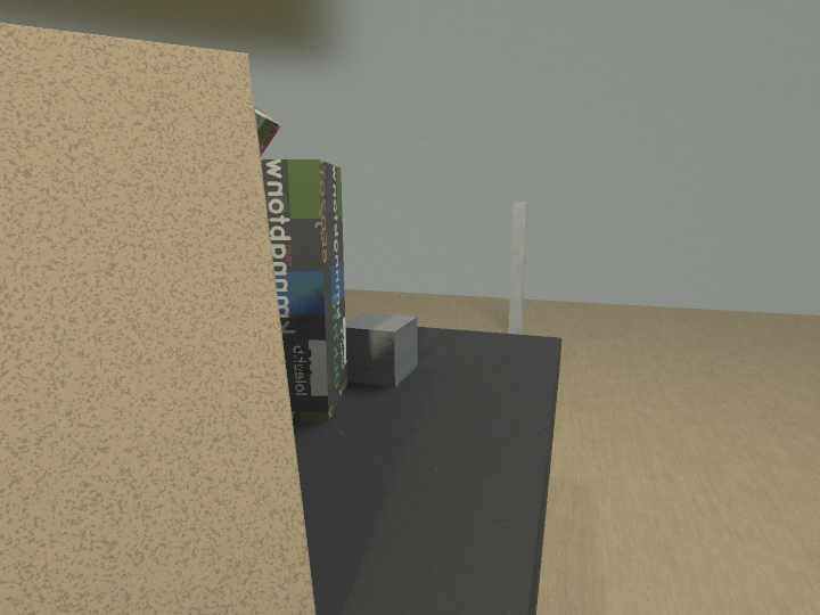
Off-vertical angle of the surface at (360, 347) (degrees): 0
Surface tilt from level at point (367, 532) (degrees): 0
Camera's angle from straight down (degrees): 78
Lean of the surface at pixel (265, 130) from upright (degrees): 38
